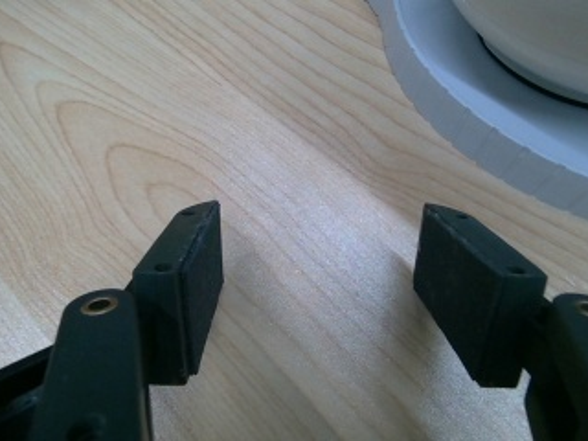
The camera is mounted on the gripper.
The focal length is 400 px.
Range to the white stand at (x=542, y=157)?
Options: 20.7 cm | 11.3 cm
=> 11.3 cm
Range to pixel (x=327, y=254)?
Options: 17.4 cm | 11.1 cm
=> 11.1 cm
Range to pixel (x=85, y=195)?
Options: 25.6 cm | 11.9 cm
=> 11.9 cm
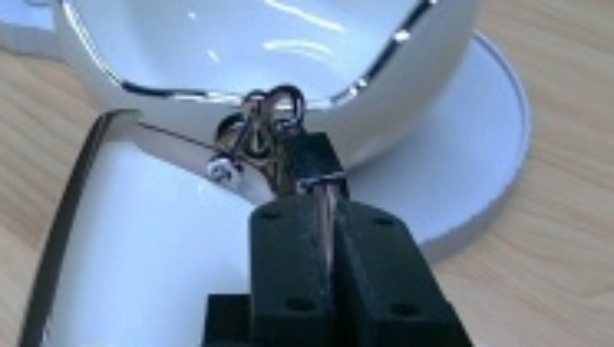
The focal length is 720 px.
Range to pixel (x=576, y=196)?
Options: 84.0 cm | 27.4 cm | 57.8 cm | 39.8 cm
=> 27.4 cm
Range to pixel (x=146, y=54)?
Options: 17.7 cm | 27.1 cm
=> 27.1 cm
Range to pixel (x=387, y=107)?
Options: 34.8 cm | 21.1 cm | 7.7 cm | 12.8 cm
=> 21.1 cm
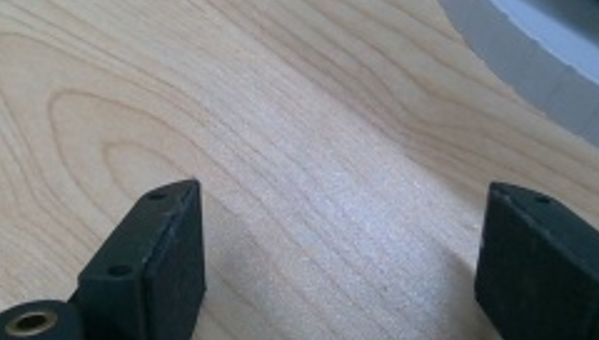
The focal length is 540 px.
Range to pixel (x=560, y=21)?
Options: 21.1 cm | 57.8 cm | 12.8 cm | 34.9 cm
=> 12.8 cm
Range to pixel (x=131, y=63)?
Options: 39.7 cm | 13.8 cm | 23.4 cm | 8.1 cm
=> 13.8 cm
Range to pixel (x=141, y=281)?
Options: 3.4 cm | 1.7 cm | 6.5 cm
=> 6.5 cm
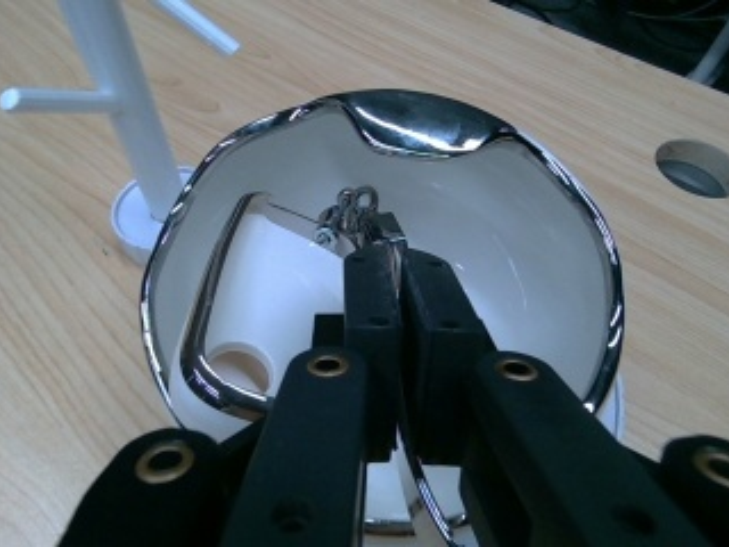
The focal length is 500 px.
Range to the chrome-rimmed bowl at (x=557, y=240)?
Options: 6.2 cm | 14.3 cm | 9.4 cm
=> 14.3 cm
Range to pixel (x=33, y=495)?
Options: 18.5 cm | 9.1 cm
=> 18.5 cm
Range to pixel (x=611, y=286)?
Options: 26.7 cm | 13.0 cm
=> 13.0 cm
